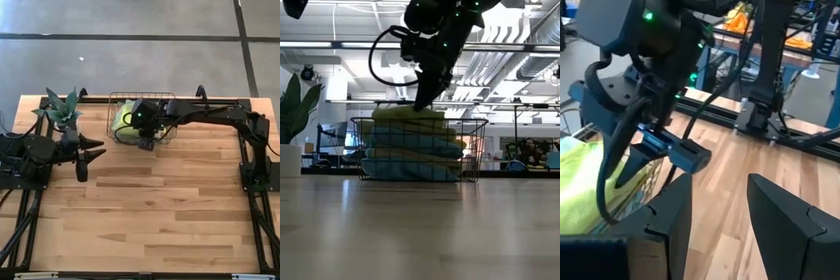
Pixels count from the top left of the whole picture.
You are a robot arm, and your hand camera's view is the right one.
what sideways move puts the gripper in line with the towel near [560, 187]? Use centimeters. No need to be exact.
18 centimeters to the left.
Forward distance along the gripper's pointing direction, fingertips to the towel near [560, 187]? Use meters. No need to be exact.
0.18 meters.
